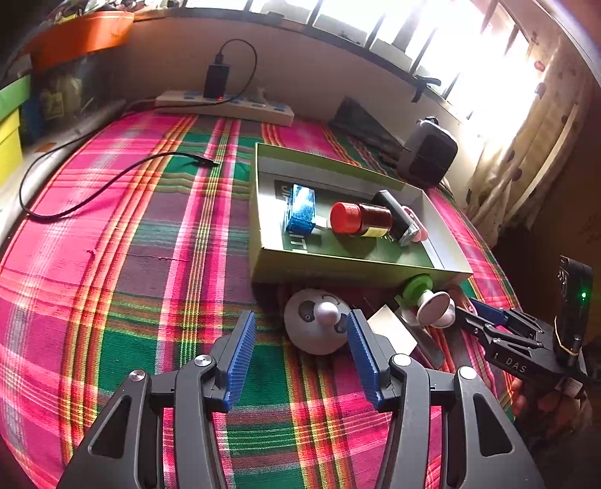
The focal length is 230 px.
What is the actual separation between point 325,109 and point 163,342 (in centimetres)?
54.4

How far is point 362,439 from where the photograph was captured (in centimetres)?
10.7

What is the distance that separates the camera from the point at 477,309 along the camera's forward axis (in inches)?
8.15

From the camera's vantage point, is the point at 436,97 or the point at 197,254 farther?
the point at 436,97

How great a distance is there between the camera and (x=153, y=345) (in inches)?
4.18

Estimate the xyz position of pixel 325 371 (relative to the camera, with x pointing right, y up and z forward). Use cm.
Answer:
(1.6, -7.2, 13.2)

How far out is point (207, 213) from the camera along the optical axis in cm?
18.2

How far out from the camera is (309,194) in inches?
8.44

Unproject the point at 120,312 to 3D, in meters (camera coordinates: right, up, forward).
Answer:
(-0.111, -0.035, 0.108)

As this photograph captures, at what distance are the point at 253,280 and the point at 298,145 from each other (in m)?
0.26

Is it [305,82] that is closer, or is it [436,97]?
[305,82]

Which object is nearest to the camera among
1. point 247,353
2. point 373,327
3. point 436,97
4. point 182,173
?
point 247,353

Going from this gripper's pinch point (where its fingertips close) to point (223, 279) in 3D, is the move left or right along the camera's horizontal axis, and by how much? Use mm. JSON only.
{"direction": "left", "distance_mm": 51}

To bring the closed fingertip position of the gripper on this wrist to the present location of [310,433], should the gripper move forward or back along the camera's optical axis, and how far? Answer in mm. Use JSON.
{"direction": "back", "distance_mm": 27}

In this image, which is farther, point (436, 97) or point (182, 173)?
point (436, 97)

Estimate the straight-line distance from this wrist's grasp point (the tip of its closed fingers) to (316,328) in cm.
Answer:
1.3

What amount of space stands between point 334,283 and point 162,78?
1.729 feet

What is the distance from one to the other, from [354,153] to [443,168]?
19.6 centimetres

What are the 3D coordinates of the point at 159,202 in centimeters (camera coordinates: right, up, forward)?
(-12.3, 4.6, 17.2)

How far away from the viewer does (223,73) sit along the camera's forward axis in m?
0.29

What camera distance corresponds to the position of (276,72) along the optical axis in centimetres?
37.7

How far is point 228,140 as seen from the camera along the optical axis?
10.85 inches

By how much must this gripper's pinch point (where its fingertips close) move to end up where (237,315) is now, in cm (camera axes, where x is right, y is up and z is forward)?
(-3.8, -0.2, 0.7)

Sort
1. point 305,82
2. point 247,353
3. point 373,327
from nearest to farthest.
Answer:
point 247,353 → point 373,327 → point 305,82

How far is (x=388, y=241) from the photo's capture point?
24.2 cm

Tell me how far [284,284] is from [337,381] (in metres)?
0.07

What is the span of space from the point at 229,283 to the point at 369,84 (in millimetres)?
542
